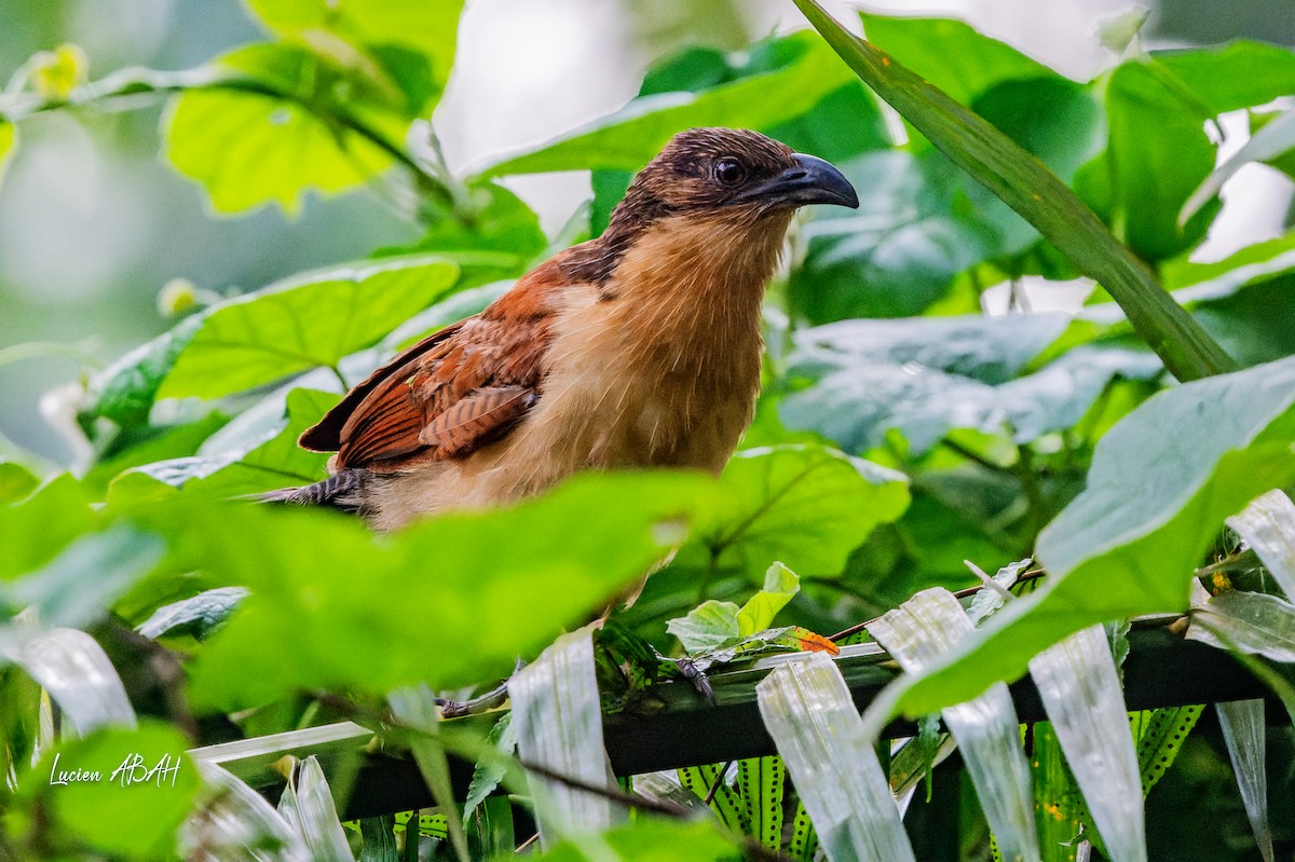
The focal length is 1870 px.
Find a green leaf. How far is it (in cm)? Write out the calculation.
Position in the image: (383, 590)
Edge pixels: (205, 645), (679, 536)
Size in the image = √((679 - 205)² + (645 - 536)²) = 486 px
Real size ≈ 14.3 cm
Depth = focal length × real size / size in the image = 1870 × 14.3 / 486 = 55.0 cm
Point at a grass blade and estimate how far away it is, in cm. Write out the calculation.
Position in the image: (562, 736)
Edge pixels: (555, 642), (572, 831)
Size in the image = √((572 - 555)² + (831 - 642)²) = 190 px
Real size ≈ 7.4 cm
Depth = focal length × real size / size in the image = 1870 × 7.4 / 190 = 72.8 cm
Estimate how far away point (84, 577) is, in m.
0.55
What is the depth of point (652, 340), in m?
1.08
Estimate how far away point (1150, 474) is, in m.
0.64
